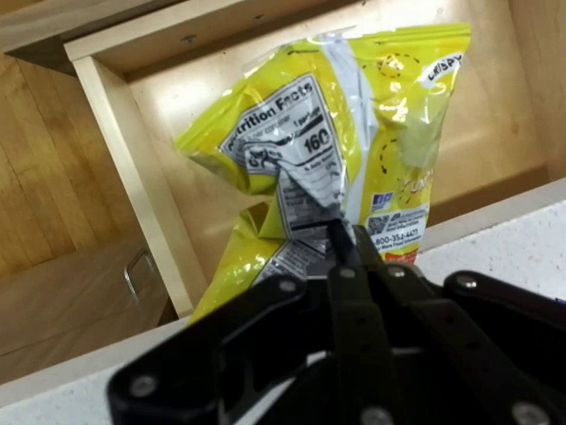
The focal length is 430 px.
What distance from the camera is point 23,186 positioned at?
3.429 ft

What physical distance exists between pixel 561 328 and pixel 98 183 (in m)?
1.097

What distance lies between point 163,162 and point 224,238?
3.43 inches

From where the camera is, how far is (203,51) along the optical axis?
1.193 ft

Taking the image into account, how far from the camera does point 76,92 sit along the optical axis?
1021 mm

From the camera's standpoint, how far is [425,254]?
26.2 centimetres

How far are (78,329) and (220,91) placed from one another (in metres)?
0.282

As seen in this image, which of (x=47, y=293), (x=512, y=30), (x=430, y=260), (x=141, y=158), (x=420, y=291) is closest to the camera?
(x=420, y=291)

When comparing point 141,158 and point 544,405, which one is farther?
point 141,158

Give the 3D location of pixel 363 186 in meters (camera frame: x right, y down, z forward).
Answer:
(0.030, -0.010, 0.164)

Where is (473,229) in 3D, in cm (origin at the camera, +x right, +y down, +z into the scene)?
(11.6, 1.0, 26.9)

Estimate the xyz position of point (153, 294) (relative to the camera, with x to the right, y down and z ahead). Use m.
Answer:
(-0.144, 0.091, 0.475)

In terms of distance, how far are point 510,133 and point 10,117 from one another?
42.02 inches

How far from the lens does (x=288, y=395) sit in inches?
3.43

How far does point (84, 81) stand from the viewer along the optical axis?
0.286 m

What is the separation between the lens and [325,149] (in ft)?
0.501

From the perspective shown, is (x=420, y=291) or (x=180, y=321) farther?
(x=180, y=321)

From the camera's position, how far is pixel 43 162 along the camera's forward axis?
104.0 centimetres

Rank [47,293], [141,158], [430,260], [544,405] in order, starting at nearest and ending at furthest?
[544,405], [430,260], [141,158], [47,293]

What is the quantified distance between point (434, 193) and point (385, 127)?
10.65 inches

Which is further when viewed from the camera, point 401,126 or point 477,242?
point 477,242

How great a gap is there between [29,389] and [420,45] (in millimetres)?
280

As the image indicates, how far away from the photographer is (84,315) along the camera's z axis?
474mm
